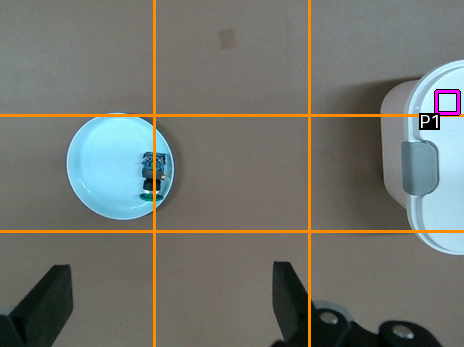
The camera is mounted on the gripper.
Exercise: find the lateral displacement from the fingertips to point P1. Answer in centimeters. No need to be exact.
right: 30

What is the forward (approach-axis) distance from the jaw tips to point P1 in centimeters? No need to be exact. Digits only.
23

